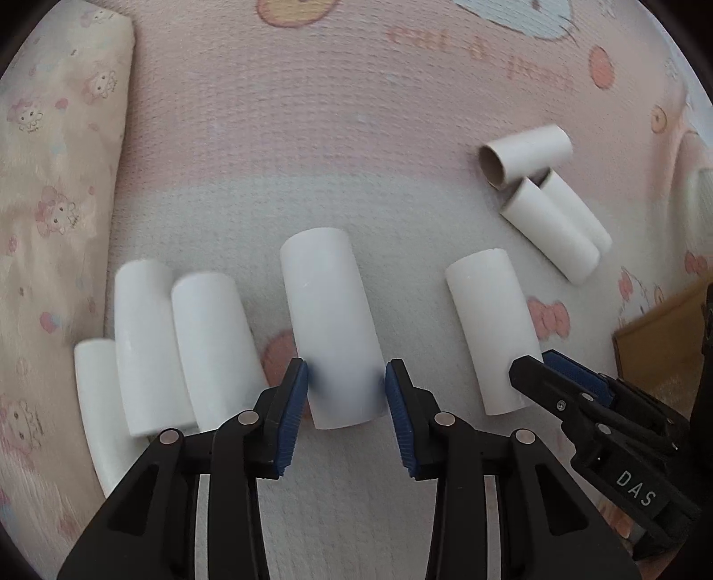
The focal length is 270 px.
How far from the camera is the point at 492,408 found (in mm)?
150

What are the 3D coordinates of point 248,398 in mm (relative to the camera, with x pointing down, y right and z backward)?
(49, -51, -120)

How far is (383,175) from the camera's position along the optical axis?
21.9 centimetres

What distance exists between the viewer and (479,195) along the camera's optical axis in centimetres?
22.5

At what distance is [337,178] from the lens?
21.4 centimetres

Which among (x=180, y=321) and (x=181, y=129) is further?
(x=181, y=129)

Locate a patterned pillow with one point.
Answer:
(54, 179)

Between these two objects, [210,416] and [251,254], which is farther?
[251,254]

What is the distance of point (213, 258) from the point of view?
0.180m

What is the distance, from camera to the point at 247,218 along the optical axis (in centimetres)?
19.5

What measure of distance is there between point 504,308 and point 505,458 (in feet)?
0.357

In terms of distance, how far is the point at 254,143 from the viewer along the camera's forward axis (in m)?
0.200

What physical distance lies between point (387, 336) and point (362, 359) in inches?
2.09

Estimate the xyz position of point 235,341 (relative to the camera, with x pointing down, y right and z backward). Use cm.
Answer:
(2.2, -6.2, -13.3)

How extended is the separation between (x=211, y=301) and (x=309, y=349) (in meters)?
0.061

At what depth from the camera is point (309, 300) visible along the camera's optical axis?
135 mm

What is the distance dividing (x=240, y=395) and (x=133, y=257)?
0.161 m

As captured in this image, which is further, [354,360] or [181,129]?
[181,129]
